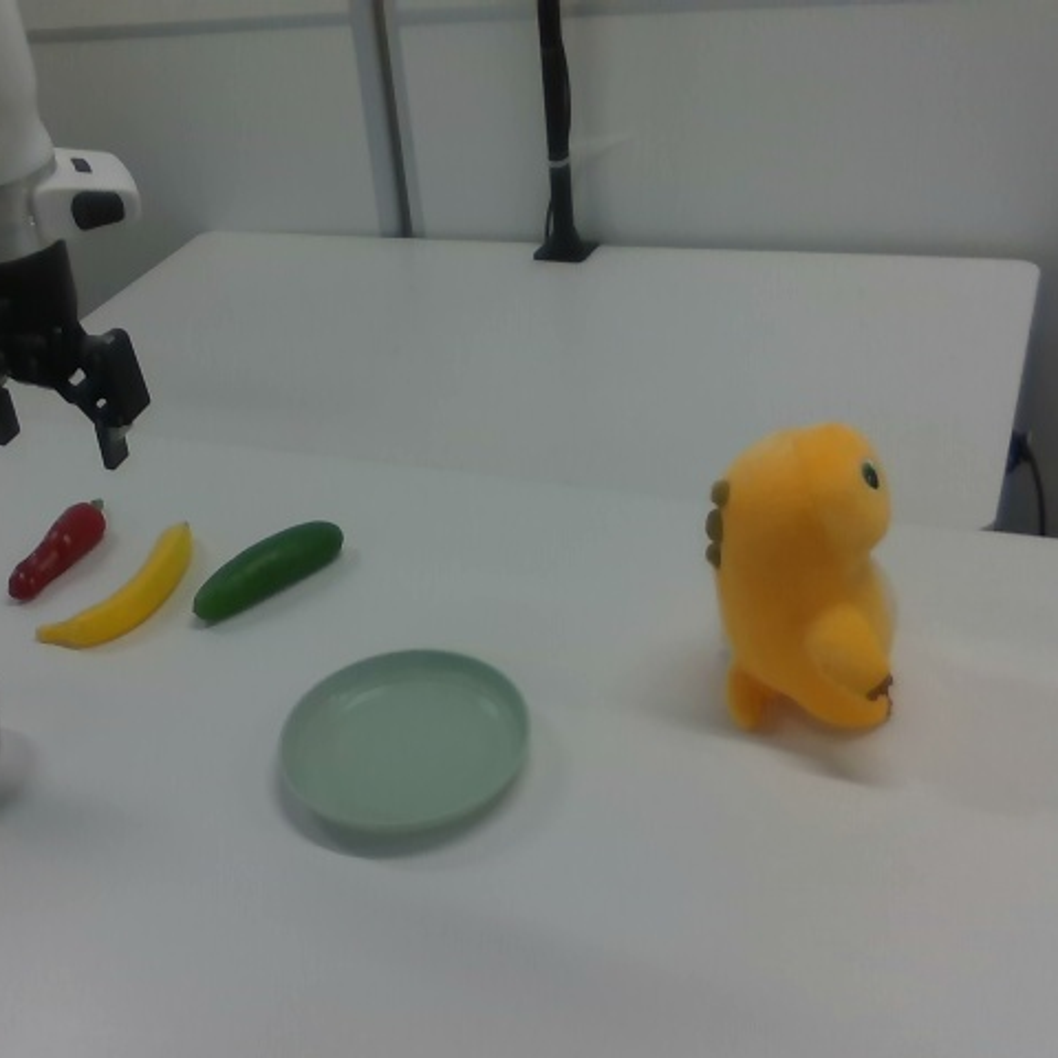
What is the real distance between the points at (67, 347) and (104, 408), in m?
0.050
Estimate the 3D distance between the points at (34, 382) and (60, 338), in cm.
5.1
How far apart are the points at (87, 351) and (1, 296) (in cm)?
6.7
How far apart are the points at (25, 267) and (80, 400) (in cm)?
10.0
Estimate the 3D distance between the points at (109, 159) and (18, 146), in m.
0.080
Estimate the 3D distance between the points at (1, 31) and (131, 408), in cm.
24.8
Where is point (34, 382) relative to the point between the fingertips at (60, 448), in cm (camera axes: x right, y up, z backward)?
-0.6, 4.2, 4.9
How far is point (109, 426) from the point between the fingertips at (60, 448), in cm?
6.5
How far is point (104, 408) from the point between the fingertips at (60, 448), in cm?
7.3
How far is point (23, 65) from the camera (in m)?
0.771
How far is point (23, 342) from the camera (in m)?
0.884
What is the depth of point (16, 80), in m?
0.767
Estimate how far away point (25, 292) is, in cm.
83.6
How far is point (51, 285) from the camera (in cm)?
84.7
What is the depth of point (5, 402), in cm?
95.3
